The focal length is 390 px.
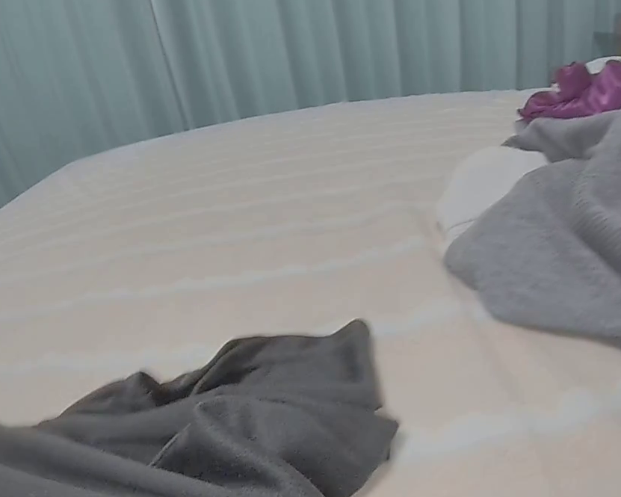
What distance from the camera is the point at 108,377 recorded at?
0.675ft

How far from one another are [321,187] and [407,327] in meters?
0.246

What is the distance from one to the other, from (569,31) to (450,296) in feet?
5.043

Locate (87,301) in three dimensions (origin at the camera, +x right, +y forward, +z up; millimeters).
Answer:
(-185, 294, -38)

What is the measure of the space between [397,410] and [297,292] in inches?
4.42

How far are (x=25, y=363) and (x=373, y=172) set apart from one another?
1.253 feet

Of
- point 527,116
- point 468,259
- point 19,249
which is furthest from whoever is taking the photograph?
point 19,249

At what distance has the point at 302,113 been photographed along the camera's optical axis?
3.220 feet

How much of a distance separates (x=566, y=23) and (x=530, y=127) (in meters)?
1.327

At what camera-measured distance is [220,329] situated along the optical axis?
8.94 inches

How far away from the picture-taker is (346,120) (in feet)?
2.572

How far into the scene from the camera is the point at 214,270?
11.70 inches

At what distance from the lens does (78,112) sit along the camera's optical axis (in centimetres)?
142.9

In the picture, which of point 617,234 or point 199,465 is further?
point 617,234

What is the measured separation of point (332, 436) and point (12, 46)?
76.01 inches

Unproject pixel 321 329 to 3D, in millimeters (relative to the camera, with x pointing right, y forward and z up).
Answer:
(6, 212, -45)

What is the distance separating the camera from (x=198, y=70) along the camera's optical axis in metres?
1.331

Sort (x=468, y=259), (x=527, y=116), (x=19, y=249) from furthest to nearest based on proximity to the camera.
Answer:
1. (x=19, y=249)
2. (x=527, y=116)
3. (x=468, y=259)

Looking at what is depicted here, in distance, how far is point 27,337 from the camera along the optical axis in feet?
0.869

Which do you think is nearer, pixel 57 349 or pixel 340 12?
pixel 57 349

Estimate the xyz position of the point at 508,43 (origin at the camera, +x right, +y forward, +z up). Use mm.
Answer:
(665, 1199, 730)

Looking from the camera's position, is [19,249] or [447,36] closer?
[19,249]

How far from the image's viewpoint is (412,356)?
182 mm
